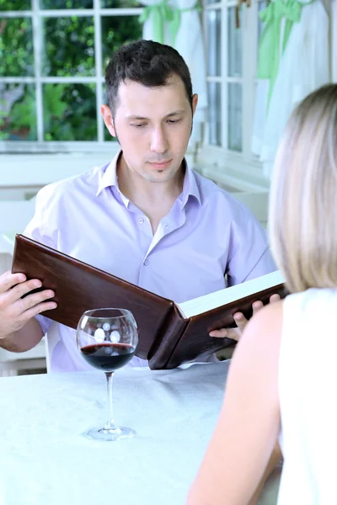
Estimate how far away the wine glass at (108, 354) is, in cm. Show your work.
Opposite edges: (107, 308), (107, 440)
Physical size ≈ 20.3 cm
Size in pixels = 440 − 308 = 132 px
Focal length ≈ 1240 px
Depth = focal length × physical size ÷ size in pixels = 1240 × 20.3 ÷ 132 = 190.7 cm
